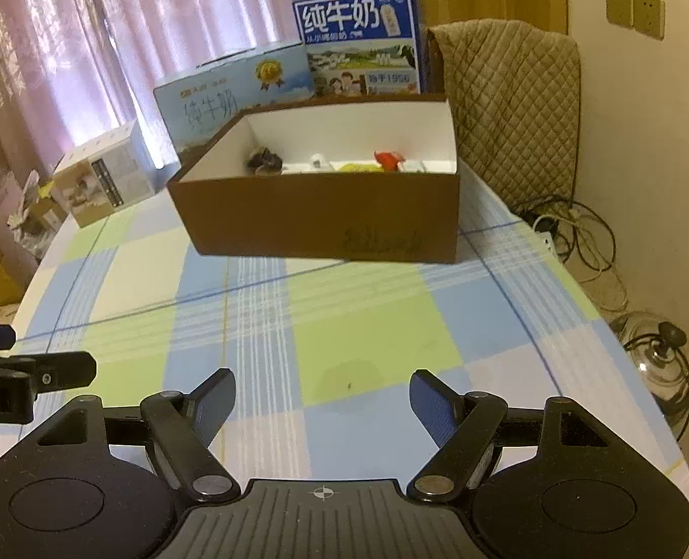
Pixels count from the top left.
Of the two, point 234,238 and point 403,140, the farther is point 403,140.
Judging by eye, point 216,56 is 1281 mm from the camera.
Taking depth into account, point 48,54 and point 175,4 are 591 mm apart.
